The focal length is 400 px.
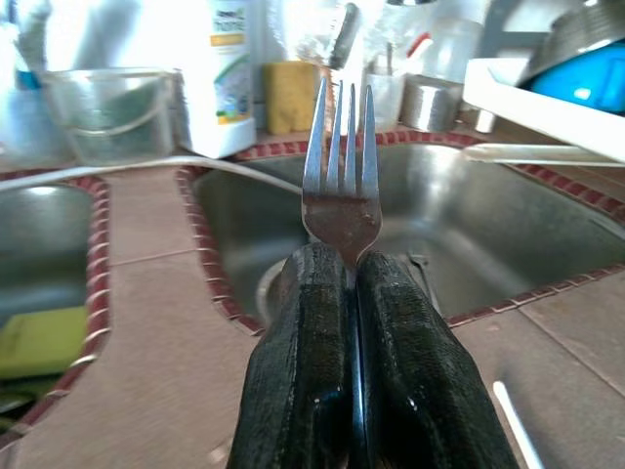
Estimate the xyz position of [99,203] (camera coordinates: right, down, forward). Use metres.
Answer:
(-0.203, -0.026, 0.366)

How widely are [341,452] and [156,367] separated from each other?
0.179 m

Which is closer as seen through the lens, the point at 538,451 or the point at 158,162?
the point at 538,451

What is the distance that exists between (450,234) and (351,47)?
1.009 ft

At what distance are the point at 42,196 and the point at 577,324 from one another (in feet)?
1.594

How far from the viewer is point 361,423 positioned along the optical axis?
0.067 m

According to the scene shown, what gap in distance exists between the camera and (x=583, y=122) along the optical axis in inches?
16.80

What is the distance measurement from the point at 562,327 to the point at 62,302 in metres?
0.485

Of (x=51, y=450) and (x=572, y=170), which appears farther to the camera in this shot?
(x=572, y=170)

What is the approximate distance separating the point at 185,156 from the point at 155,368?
0.283 metres

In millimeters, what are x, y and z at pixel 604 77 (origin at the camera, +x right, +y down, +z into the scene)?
(369, -197, 500)

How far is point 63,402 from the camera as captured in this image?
191mm

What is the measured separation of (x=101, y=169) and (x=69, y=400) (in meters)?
0.274

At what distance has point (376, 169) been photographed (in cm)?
12.6

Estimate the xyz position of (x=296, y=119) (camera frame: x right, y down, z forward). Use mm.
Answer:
(-27, -154, 540)

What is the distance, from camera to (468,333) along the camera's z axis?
23.8cm

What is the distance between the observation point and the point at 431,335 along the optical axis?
0.064 meters

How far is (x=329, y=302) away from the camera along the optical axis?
7.2cm

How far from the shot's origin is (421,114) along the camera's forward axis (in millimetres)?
582

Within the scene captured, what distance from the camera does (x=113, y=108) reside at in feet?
1.235

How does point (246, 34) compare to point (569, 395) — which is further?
point (246, 34)

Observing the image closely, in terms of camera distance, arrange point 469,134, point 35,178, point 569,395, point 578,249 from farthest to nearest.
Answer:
point 469,134 > point 578,249 > point 35,178 > point 569,395

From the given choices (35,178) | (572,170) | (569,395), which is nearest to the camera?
(569,395)
